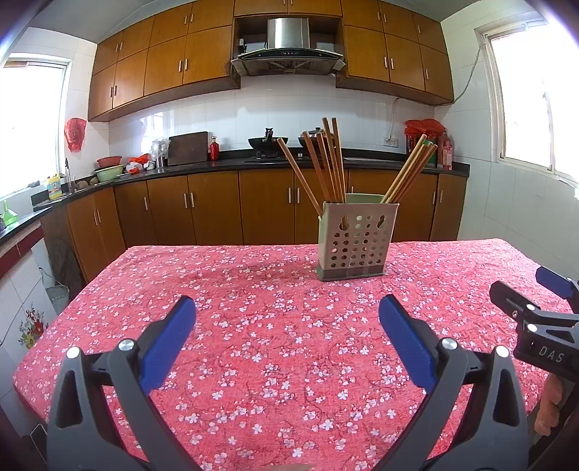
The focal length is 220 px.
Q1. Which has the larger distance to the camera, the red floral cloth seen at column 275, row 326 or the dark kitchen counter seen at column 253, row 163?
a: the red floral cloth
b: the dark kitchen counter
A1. b

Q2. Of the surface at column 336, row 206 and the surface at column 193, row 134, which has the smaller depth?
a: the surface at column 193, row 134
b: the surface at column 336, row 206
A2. b

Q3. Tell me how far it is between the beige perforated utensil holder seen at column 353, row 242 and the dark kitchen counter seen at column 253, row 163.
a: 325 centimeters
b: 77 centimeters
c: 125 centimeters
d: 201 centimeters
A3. c

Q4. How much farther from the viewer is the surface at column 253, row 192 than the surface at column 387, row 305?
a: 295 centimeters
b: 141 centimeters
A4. b

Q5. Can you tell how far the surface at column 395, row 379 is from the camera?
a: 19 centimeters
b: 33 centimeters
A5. a

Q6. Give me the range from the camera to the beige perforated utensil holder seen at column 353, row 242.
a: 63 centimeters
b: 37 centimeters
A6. b

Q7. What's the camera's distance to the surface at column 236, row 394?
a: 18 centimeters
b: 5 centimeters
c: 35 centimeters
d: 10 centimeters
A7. a

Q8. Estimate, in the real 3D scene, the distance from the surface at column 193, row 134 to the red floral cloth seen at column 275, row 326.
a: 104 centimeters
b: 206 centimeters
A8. b

